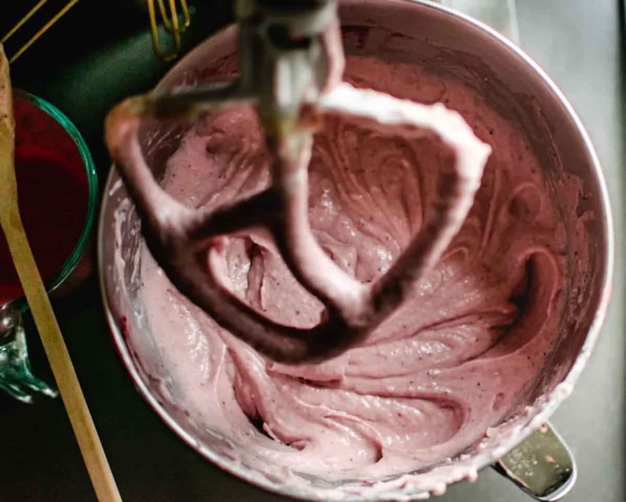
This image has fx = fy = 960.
The bowl handle at [541, 466] sits 422 mm from the camera.
The camera depth at the surface at [286, 423] is 454 mm.
The range from the camera to the surface at [146, 78] is 504 mm.
Measured from the camera, the surface at [461, 345] is 476 mm away.
The surface at [597, 413] has a depth from the camera of 493 mm.
The Euclidean distance from the surface at [597, 413] to the bowl handle at [541, 466] measures 85 mm.
